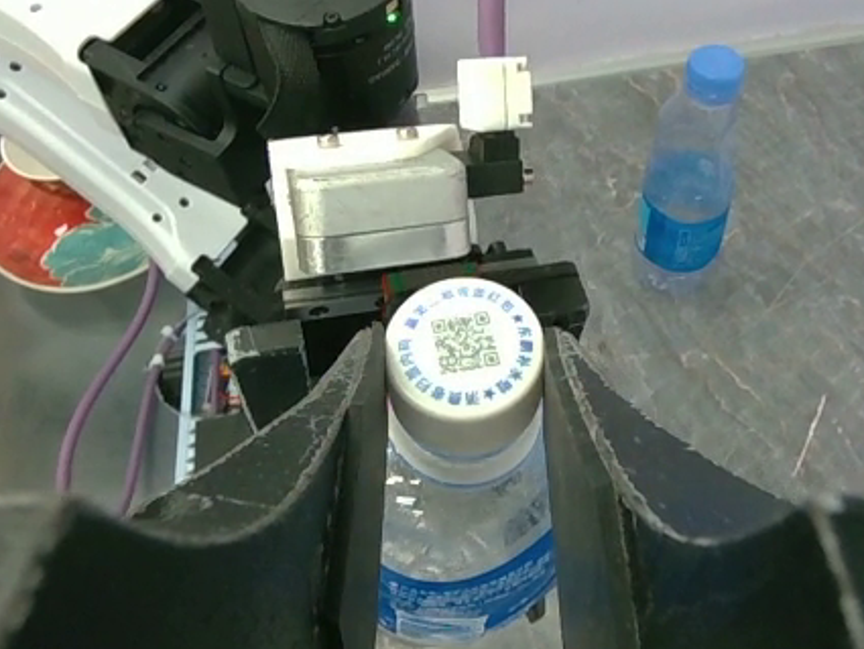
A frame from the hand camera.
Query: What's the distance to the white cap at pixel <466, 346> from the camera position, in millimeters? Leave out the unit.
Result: 138
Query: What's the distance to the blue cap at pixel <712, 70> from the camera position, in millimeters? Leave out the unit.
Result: 452
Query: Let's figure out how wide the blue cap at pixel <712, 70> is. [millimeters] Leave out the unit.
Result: 33
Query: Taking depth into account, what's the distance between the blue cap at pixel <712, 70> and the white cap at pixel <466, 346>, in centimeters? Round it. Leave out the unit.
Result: 36
